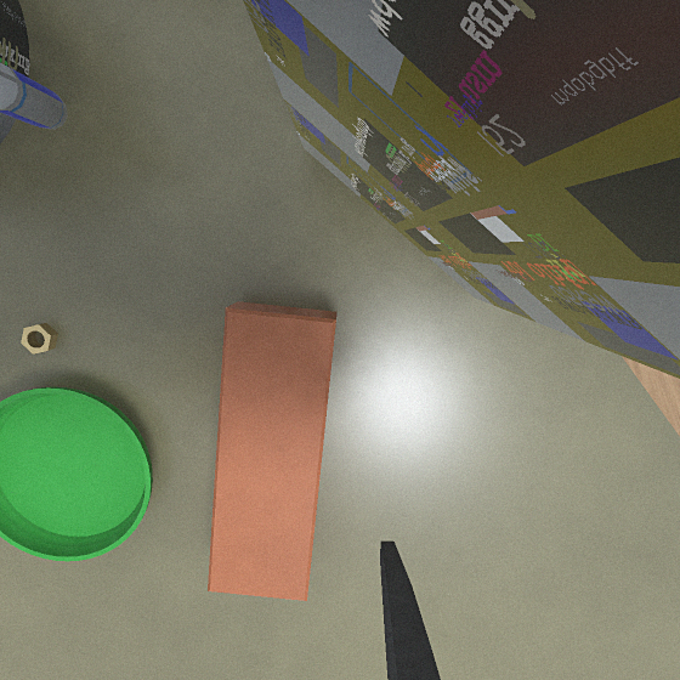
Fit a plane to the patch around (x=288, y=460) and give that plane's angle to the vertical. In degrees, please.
90°

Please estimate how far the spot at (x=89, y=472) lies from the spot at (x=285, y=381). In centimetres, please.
8.8 cm

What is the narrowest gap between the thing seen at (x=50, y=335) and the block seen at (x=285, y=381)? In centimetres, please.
6.4 cm

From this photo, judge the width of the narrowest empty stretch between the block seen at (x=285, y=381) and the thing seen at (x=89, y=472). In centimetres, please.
2.5 cm

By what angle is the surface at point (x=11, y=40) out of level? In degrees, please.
82°

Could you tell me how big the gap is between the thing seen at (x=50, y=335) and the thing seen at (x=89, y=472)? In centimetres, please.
1.2 cm

